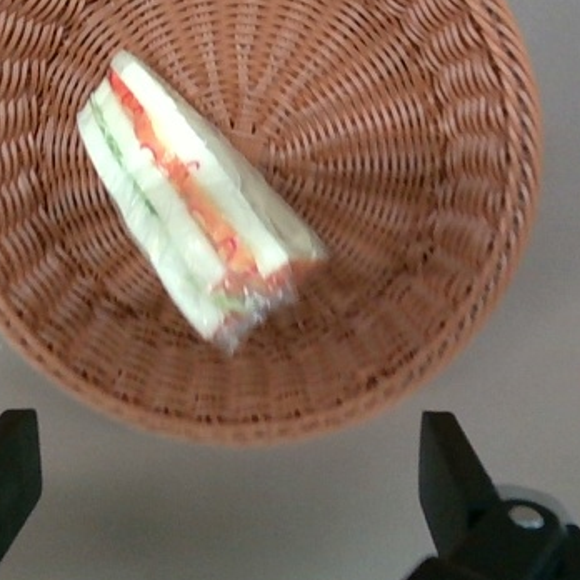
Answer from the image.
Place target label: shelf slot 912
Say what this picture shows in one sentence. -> A wrapped sandwich lies in a round brown woven basket on a plain grey surface, with dark gripper fingers visible at the bottom edge.
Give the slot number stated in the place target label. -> The slot number is 912.
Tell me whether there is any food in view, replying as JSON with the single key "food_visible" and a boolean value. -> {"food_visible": true}
How far are the tips of the gripper jaws from the sandwich near (x=197, y=197) in m? Leave out the unit. -> 0.120
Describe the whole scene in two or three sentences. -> The camera looks down into a round, brown wicker basket resting on a smooth grey surface. Inside it, left of centre, is a sandwich in clear wrapping with white bread and a red-orange and green filling. Two black gripper fingers show at the lower left and lower right.
